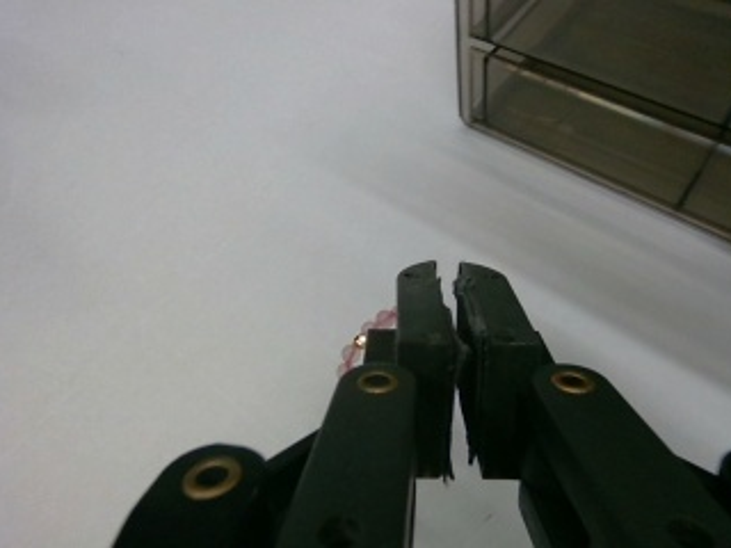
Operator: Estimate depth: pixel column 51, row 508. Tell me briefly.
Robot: In camera coordinates, pixel column 51, row 508 has a depth of 14.4 centimetres.
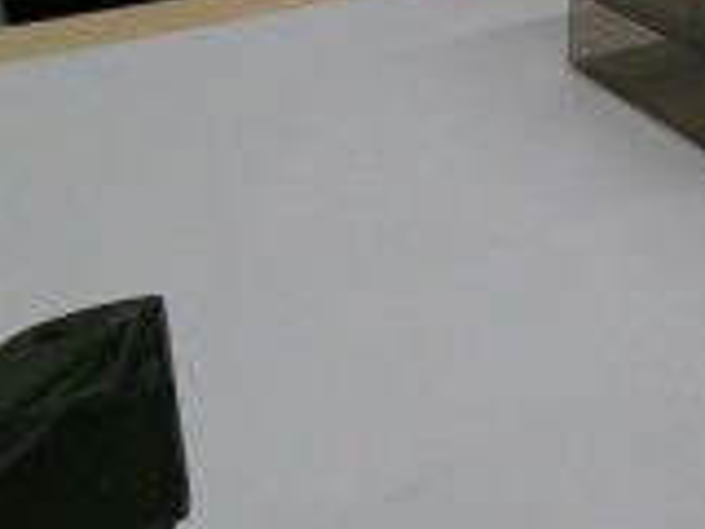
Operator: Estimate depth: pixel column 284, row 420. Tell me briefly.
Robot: In camera coordinates, pixel column 284, row 420 has a depth of 23.9 centimetres.
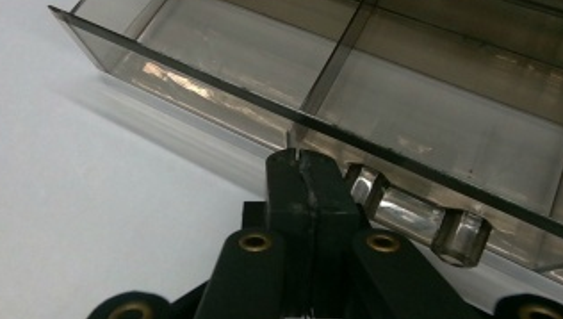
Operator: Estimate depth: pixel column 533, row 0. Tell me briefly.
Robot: In camera coordinates, pixel column 533, row 0 has a depth of 9.1 centimetres.
